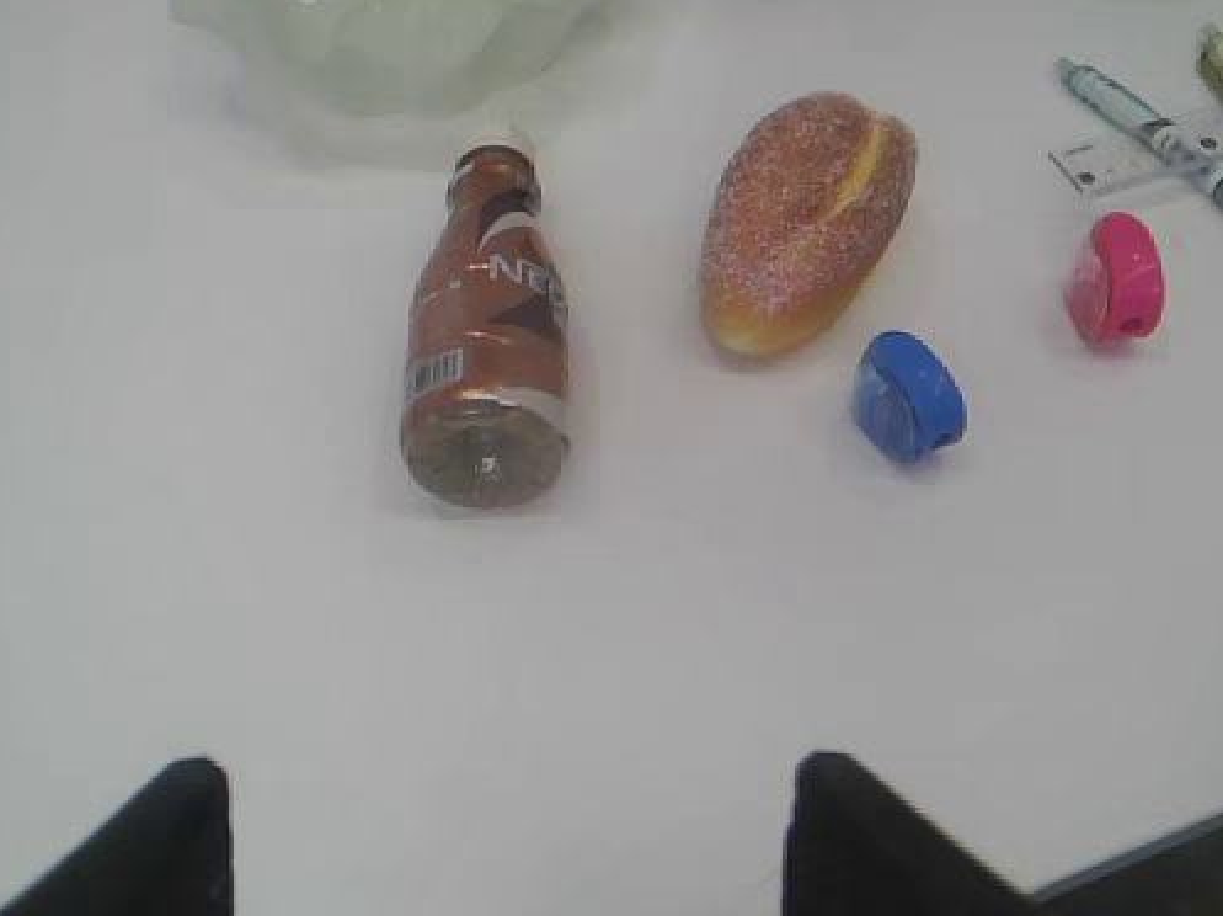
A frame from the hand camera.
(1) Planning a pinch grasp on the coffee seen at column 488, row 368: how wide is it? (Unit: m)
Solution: 0.054
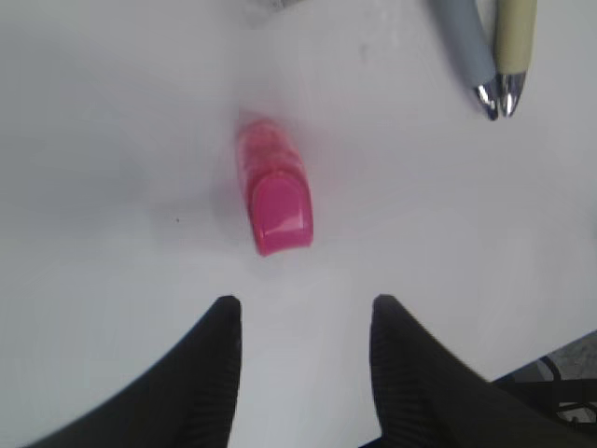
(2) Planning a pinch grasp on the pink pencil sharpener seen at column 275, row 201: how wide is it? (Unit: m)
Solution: 0.019
